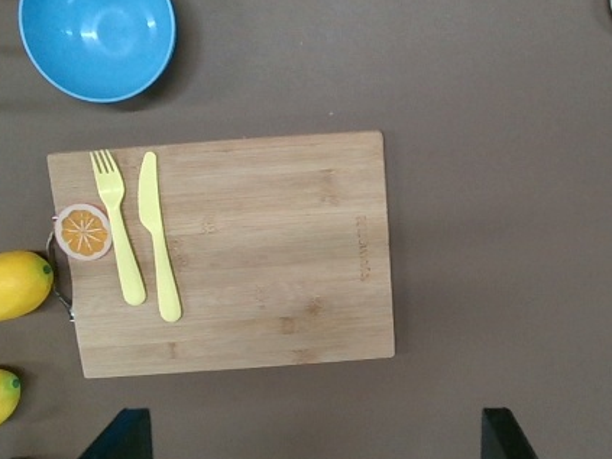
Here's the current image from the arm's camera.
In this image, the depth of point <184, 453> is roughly 25.3 inches.
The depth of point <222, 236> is 22.5 inches.
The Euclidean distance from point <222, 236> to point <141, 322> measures 4.9 inches.
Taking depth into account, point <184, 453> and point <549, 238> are 18.2 inches apart.
